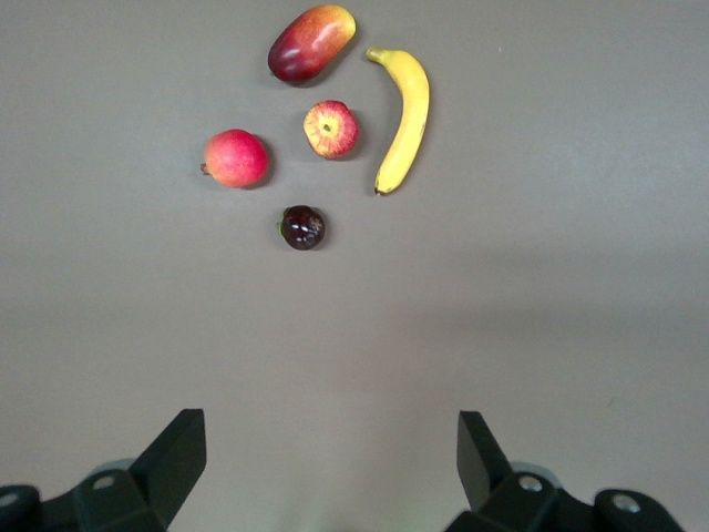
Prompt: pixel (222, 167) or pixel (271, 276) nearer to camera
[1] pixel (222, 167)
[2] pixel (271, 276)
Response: [1] pixel (222, 167)

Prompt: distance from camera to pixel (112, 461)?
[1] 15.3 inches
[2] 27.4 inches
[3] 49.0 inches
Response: [2] 27.4 inches

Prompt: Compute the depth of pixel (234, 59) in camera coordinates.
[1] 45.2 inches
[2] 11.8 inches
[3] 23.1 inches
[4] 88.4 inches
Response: [3] 23.1 inches

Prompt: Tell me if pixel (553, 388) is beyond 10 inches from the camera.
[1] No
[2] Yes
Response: [2] Yes

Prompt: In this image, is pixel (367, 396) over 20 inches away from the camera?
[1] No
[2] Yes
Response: [2] Yes

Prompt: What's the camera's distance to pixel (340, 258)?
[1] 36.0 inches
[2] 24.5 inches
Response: [2] 24.5 inches

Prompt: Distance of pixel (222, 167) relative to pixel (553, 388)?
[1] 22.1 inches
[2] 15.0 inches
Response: [1] 22.1 inches

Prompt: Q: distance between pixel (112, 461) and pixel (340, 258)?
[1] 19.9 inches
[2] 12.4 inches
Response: [1] 19.9 inches

